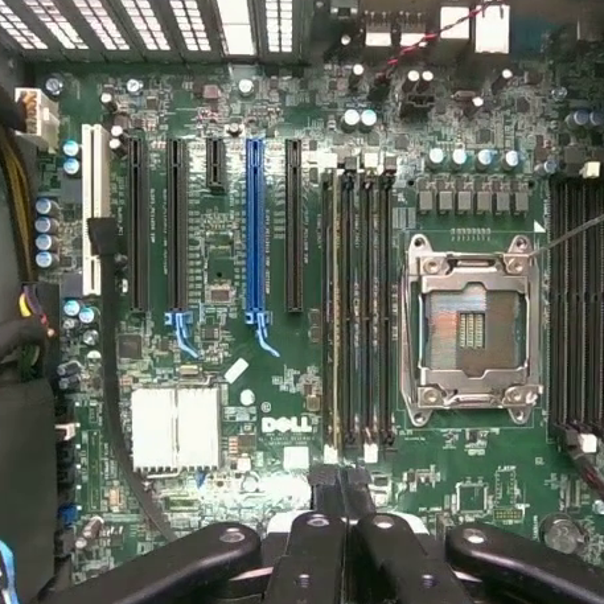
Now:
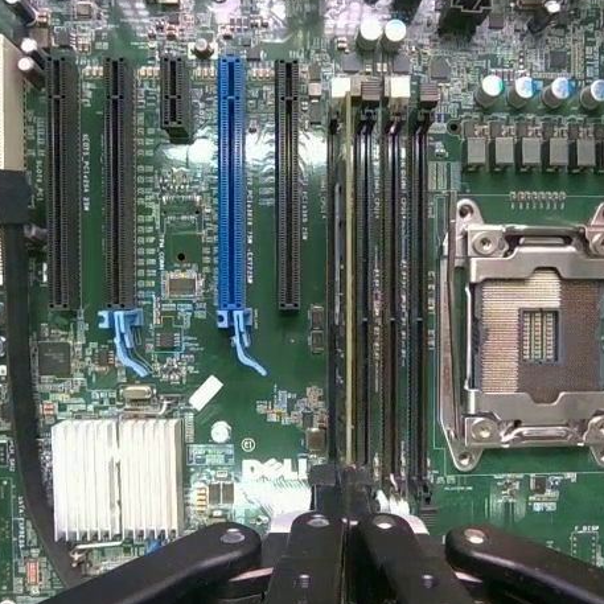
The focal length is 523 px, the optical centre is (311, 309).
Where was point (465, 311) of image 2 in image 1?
[418, 313]
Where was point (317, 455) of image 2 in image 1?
[315, 414]
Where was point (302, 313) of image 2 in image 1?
[304, 314]
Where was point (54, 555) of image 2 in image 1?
[132, 483]
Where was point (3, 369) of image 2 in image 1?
[95, 353]
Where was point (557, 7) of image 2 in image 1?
[481, 101]
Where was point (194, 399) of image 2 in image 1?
[228, 375]
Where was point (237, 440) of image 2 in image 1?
[258, 404]
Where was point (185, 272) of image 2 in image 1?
[222, 286]
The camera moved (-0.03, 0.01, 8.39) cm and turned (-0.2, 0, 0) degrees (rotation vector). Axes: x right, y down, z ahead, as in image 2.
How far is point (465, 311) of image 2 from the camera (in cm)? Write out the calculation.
Match in image 1: (418, 313)
Lens distortion: small
Without the rotation = (418, 313) rotated by (0.2, 0, 0) degrees = (418, 311)
Parallax in x = 418 − 465 = -47 px
Pixels from centre = 418 − 311 = 107 px
Depth = (focal length × move right − pixels from centre × move ahead) ÷ parallax = (523 × (-0.03) − 107 × 8.39) ÷ (-47) = (-15.69 − 897.73) ÷ (-47) = -913.42 ÷ (-47) = 19.4 cm
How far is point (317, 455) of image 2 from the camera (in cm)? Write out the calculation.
Match in image 1: (315, 414)
Lens distortion: small
Without the rotation = (315, 414) rotated by (0.2, 0, 0) degrees = (315, 412)
Parallax in y = 412 − 455 = -43 px
Pixels from centre = 412 − 309 = 103 px
Depth = (focal length × move down − pixels from centre × move ahead) ÷ parallax = (523 × 0.01 − 103 × 8.39) ÷ (-43) = (5.23 − 864.17) ÷ (-43) = -858.94 ÷ (-43) = 20.0 cm
